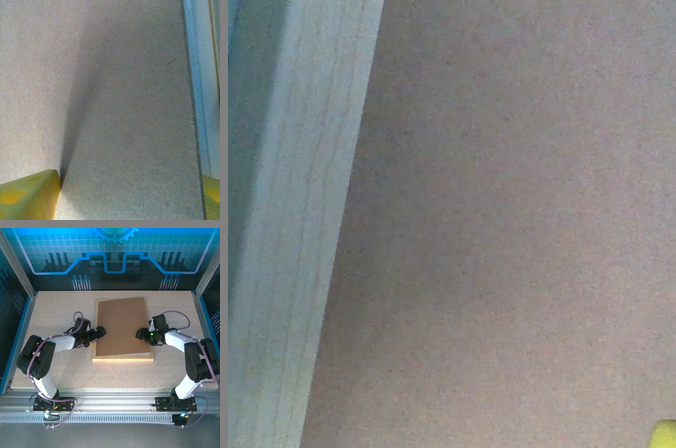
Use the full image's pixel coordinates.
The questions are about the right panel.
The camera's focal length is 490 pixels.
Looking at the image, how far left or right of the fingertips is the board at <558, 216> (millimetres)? right 56 mm
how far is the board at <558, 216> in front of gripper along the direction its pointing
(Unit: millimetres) 97 mm
